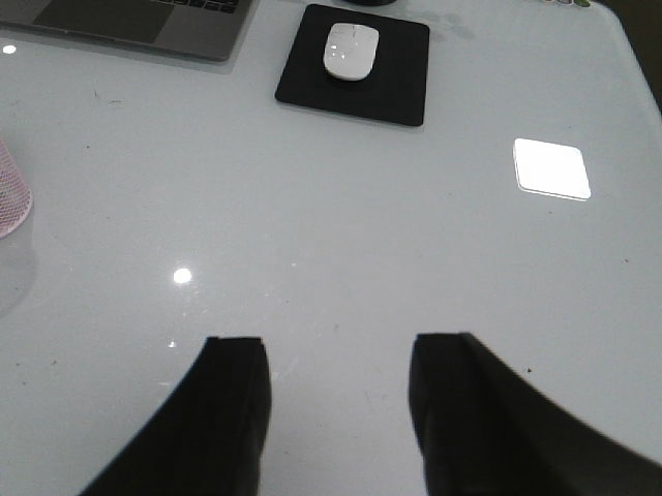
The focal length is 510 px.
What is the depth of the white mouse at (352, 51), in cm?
58.3
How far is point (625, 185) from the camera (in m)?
0.530
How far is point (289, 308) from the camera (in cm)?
40.2
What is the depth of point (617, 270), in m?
0.461
